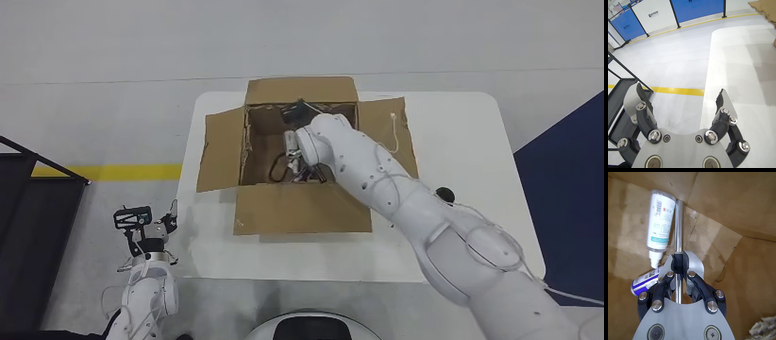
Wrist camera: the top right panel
[request] Tell me how far into the scene the surface at (674, 47) sits, measured from the camera.
[reply] I'd estimate 1.74 m.
[request] At what distance from the camera does the surface at (659, 108) appear?
[reply] It's about 0.95 m away.
[request] Which one is less deep in the scene, the surface at (650, 65) or the surface at (623, 31)?
[reply] It looks like the surface at (650, 65) is nearer.
[request] Compute the depth of the surface at (638, 47) in camera coordinates.
[reply] I'd estimate 2.31 m.
[request] i need the depth for the surface at (665, 17)
[reply] Its depth is about 2.29 m.
[request] Please tell me the depth of the surface at (637, 14) as seen from the camera.
[reply] 2.21 m, roughly.
